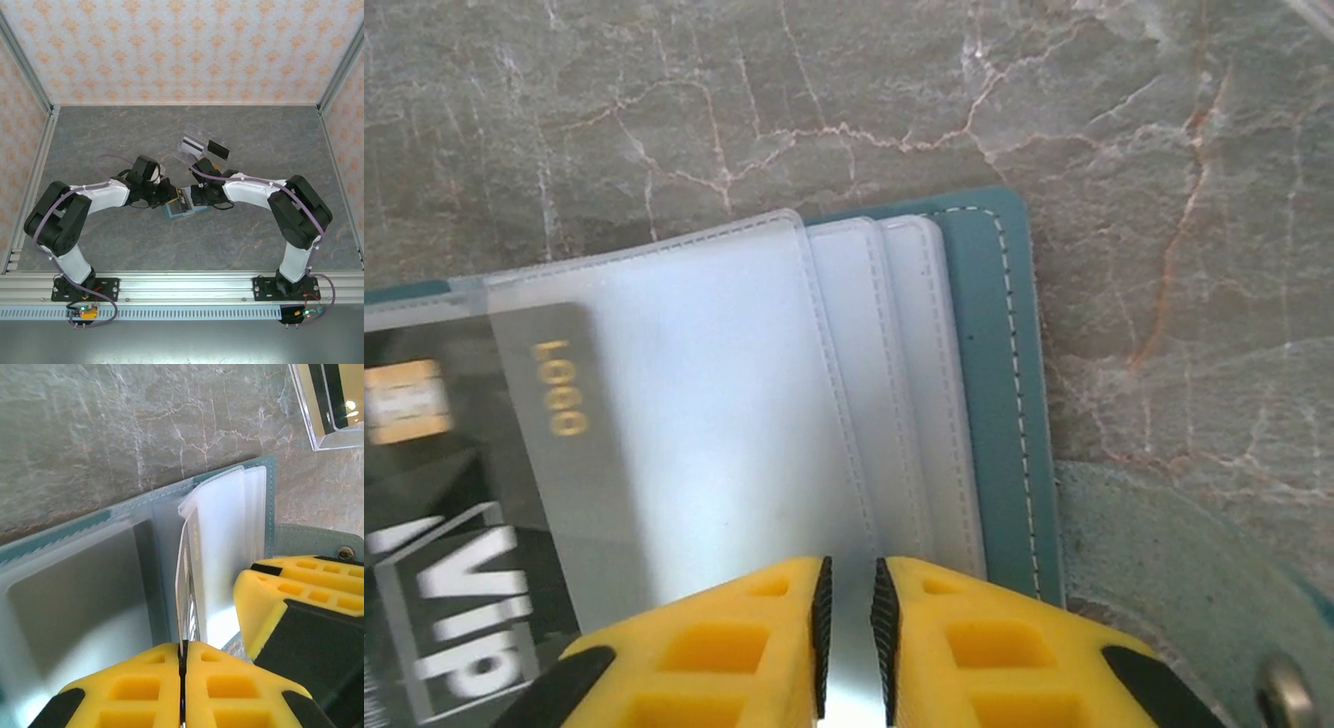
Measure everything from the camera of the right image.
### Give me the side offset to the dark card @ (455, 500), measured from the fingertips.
That's 0.062 m left.

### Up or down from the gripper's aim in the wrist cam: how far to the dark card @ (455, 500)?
0.013 m up.

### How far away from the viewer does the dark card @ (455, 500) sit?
Roughly 0.090 m.

